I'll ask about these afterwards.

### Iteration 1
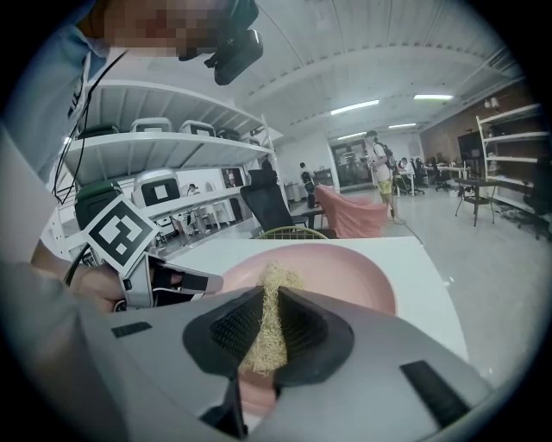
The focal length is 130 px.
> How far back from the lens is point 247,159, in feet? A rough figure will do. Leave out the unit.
6
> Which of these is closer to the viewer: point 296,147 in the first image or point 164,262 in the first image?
point 164,262 in the first image

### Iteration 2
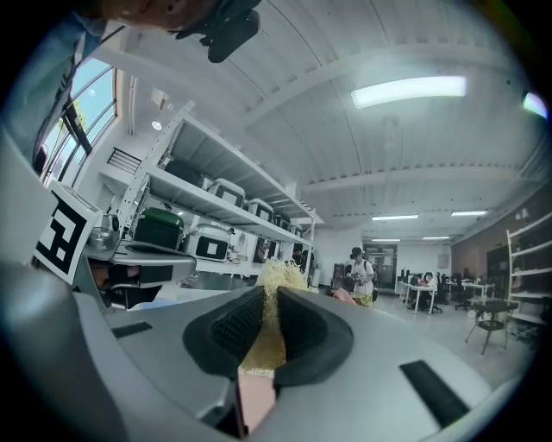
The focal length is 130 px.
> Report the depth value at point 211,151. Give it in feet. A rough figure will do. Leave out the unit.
3
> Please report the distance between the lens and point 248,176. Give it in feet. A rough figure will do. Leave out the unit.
4
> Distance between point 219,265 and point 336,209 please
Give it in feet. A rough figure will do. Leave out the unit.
13
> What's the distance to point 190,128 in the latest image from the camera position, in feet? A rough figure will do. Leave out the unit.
2
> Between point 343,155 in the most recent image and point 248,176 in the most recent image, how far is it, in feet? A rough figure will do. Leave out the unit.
6
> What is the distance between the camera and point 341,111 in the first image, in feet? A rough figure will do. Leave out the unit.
8
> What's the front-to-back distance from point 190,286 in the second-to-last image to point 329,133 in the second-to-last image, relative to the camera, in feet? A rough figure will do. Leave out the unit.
14
